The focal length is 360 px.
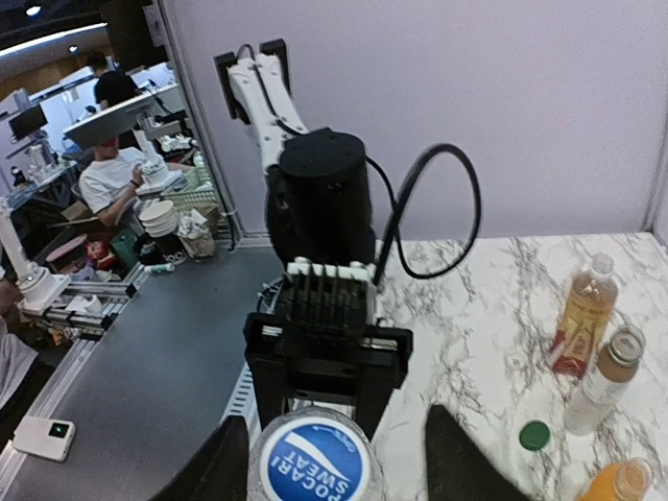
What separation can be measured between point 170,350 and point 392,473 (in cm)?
44.6

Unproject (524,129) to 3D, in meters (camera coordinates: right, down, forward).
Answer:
(0.388, -0.229, 0.603)

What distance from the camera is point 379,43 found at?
1.873 feet

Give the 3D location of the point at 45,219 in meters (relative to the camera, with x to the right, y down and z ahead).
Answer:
(-2.555, -0.257, 2.603)

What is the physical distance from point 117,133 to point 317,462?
3.469 ft

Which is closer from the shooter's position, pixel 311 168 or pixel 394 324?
pixel 311 168

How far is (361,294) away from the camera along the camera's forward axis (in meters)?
0.134

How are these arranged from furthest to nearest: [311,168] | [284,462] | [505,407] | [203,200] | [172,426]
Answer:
[203,200]
[172,426]
[505,407]
[311,168]
[284,462]

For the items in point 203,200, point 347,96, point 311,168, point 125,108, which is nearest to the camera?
point 311,168

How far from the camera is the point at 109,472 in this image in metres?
0.407

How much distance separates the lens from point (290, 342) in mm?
196

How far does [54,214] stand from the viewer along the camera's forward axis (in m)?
2.627

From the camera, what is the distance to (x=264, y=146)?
1.116 feet

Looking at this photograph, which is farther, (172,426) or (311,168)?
(172,426)

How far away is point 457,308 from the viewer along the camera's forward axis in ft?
1.856

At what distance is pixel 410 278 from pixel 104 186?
1702mm

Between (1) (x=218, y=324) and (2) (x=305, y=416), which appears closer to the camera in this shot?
(2) (x=305, y=416)

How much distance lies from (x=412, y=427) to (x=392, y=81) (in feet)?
1.871

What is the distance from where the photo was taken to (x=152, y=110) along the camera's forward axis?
839 mm

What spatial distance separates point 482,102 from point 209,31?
1.800ft

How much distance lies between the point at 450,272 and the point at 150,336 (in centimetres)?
59.2

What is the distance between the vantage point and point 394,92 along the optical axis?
0.620 metres

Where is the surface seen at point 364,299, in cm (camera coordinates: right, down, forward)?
(1.5, 1.9, 13.4)
